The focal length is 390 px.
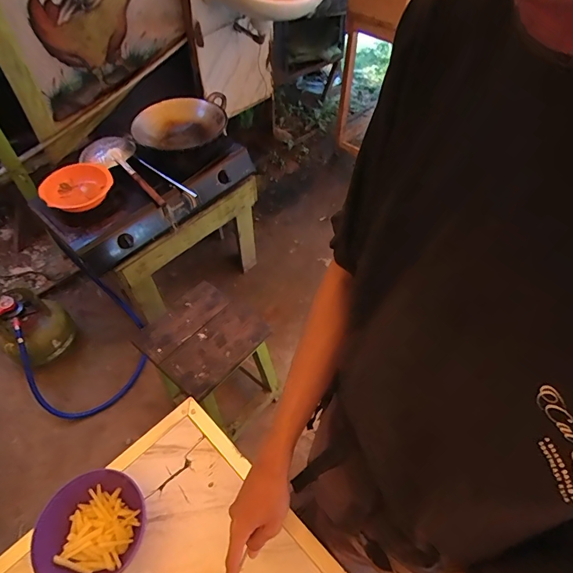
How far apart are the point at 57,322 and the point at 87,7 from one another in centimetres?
123.1

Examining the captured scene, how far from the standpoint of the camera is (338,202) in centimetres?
218.7

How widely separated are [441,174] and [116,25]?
189.1cm

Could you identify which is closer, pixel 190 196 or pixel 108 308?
pixel 190 196

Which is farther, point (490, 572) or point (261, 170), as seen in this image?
point (261, 170)

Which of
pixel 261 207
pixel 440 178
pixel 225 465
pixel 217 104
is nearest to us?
pixel 440 178

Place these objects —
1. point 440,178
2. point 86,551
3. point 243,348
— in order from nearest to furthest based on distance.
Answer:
point 440,178 → point 86,551 → point 243,348

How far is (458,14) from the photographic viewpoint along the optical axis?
24.1 cm

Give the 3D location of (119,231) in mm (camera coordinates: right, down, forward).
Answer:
(-539, -177, 1261)

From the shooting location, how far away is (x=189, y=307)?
45.84 inches

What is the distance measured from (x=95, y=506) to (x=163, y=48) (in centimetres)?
192.6

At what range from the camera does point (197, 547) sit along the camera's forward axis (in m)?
0.590

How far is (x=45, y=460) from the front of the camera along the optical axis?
1304 millimetres

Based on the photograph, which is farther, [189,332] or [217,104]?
[217,104]

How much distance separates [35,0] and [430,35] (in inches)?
70.32

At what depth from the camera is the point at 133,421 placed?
4.685 feet

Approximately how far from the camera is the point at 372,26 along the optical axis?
6.004ft

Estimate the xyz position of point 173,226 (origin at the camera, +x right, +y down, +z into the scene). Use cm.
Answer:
(-38.4, -20.4, 132.2)

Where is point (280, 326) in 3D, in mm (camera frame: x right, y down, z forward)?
(-26, 170, 1641)

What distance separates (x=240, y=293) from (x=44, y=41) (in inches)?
47.18

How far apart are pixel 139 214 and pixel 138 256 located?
154 mm

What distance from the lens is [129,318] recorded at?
1.756m

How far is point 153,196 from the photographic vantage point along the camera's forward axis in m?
1.278
